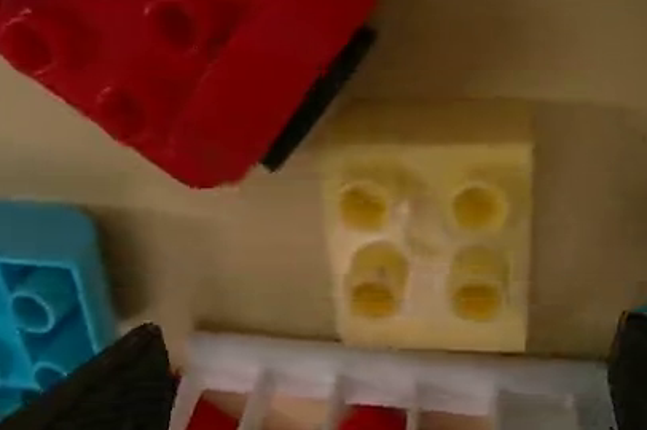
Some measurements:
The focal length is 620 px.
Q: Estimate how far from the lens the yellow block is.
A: roughly 9 centimeters
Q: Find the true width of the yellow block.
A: roughly 3 centimeters
